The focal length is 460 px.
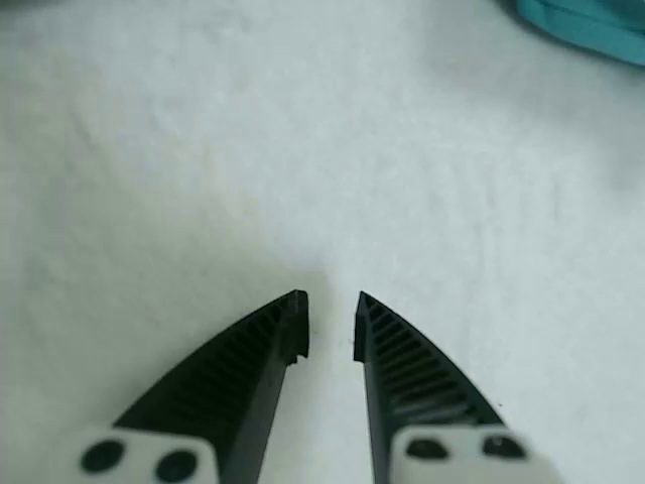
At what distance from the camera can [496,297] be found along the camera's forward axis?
0.145 metres

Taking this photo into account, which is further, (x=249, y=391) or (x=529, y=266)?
(x=529, y=266)

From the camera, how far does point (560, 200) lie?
0.496 feet

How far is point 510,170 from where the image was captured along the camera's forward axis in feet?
0.491

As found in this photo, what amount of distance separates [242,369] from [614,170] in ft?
0.455

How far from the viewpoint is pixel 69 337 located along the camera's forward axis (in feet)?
0.418

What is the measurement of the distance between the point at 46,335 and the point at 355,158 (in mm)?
102

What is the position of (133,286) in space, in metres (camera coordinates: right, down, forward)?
(-0.052, 0.015, 0.131)

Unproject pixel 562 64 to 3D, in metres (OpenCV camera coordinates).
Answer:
(0.083, -0.058, 0.156)

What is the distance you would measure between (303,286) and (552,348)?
82 mm

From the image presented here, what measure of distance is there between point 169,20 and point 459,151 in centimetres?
9.8

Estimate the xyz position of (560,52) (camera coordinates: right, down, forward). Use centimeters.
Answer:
(8.3, -6.2, 15.6)

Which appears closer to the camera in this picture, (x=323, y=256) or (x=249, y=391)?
(x=249, y=391)

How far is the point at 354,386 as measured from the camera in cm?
13.7

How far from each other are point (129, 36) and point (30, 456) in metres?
0.121

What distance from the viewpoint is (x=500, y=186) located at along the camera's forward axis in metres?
0.149

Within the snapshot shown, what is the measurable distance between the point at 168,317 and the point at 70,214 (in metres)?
0.040

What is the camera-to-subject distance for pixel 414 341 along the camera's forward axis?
0.358 ft

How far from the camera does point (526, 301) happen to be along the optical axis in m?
0.147

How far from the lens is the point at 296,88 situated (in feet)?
0.466

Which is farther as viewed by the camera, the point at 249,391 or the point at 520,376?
the point at 520,376
